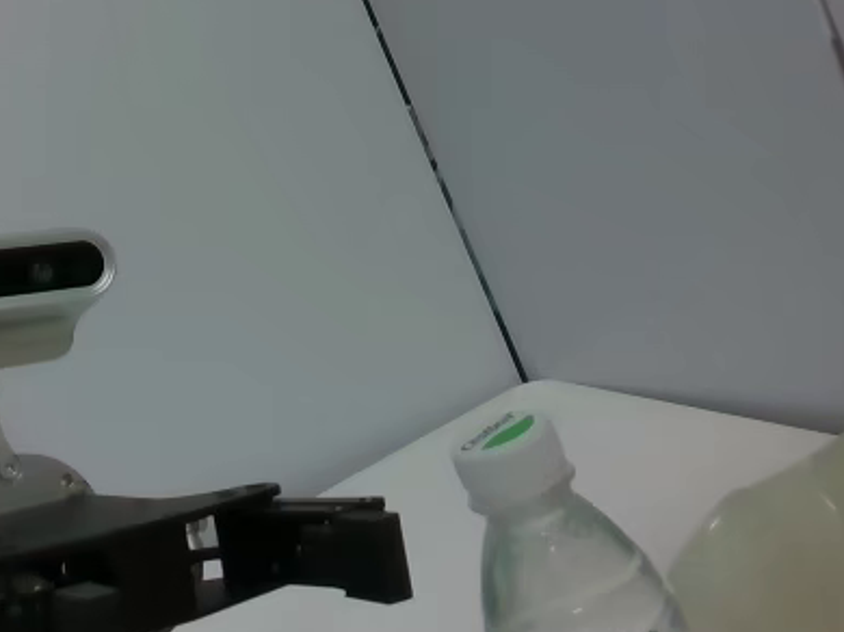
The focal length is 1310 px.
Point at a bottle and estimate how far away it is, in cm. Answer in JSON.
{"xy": [576, 600], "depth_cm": 38.0}
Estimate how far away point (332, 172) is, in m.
0.934
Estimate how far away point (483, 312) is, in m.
0.977
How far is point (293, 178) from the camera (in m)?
0.925
